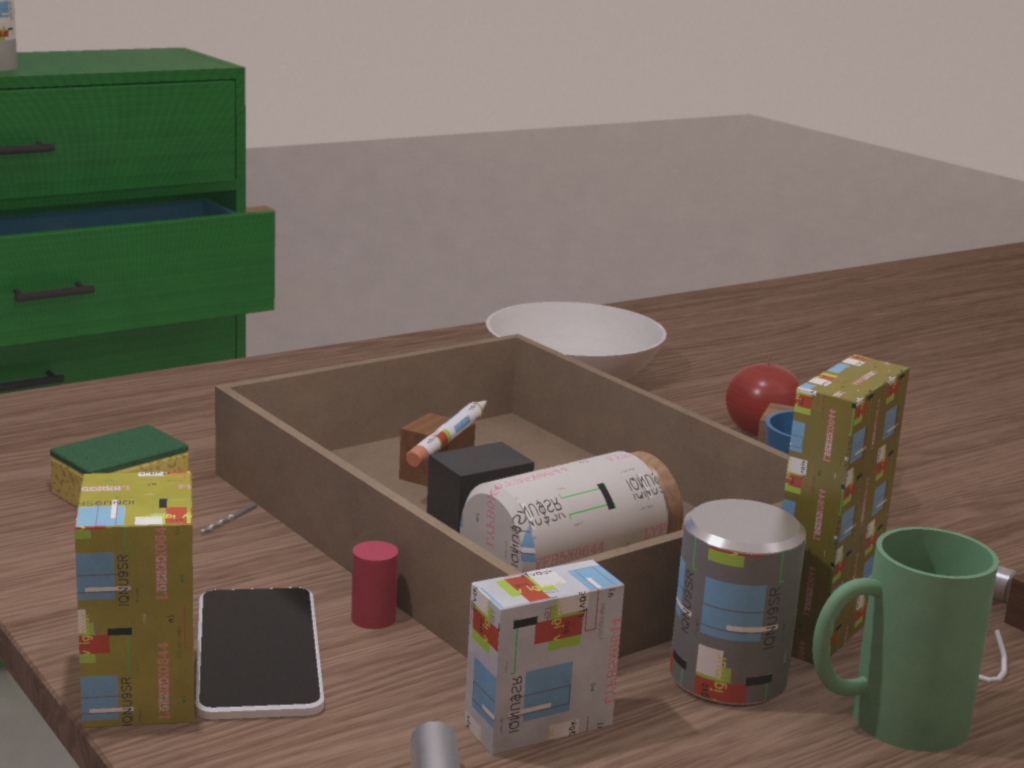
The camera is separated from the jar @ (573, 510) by 41.4 inches.
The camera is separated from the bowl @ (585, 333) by 62.6 inches.
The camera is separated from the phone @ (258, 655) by 38.4 inches.
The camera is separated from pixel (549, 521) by 40.9 inches.
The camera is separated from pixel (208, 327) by 92.1 inches.
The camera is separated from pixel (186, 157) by 88.1 inches.
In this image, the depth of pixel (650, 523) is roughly 42.8 inches.
